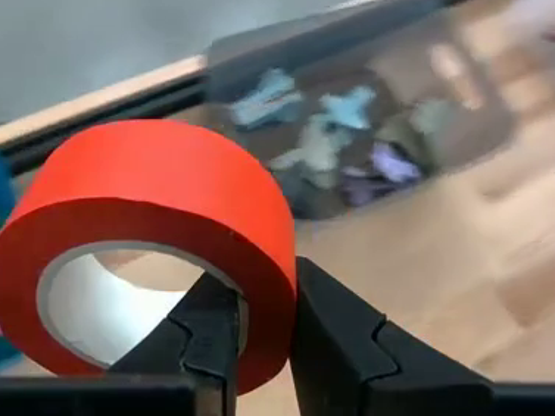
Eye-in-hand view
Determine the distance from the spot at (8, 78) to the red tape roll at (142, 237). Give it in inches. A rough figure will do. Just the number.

57

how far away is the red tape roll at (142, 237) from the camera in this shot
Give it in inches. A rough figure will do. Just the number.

3

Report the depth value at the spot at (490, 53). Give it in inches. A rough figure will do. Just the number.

19

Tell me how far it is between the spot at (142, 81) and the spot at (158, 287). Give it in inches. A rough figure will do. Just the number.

7

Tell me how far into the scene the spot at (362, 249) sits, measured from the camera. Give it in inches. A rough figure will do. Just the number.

15

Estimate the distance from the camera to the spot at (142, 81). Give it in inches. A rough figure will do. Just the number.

15

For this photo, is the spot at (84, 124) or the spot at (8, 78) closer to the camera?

spot at (84, 124)

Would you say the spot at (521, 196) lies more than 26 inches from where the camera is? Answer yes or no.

No

